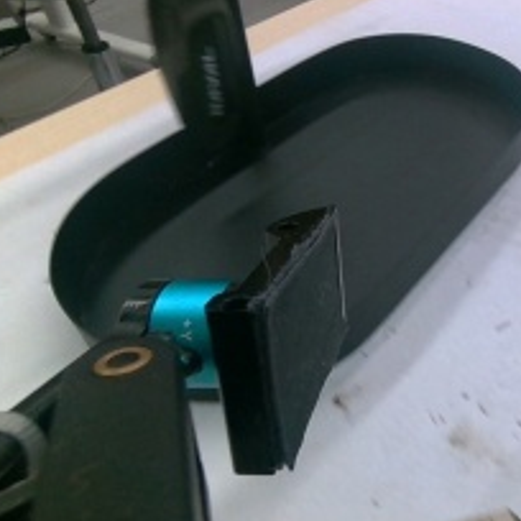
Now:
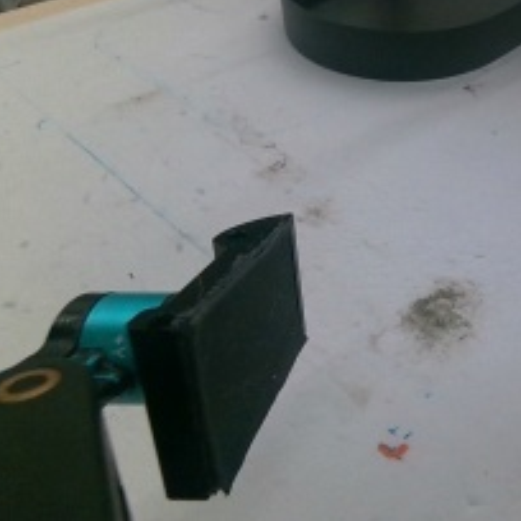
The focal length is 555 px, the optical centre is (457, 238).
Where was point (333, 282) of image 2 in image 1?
out of view
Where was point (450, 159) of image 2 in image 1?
out of view
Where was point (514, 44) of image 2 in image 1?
[405, 298]
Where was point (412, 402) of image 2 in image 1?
out of view
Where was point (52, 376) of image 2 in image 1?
on the gripper
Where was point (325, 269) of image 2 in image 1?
out of view
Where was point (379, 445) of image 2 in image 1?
out of view
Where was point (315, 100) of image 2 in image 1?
hidden
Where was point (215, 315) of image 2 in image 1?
on the gripper
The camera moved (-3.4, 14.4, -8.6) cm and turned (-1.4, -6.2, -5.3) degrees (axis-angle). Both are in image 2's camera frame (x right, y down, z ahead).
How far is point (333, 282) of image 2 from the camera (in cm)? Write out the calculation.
Same point in image 1: out of view, so can't triangulate
Estimated depth ≈ 21.2 cm
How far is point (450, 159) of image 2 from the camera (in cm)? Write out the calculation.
Same point in image 1: out of view, so can't triangulate
Estimated depth ≈ 27.1 cm
